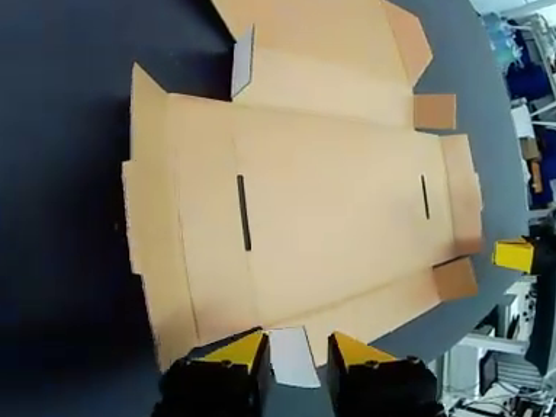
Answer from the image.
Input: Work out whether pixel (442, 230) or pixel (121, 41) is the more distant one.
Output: Pixel (442, 230).
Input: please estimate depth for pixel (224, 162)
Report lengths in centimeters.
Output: 17.3cm.
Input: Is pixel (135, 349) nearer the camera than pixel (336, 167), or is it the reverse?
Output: Pixel (135, 349).
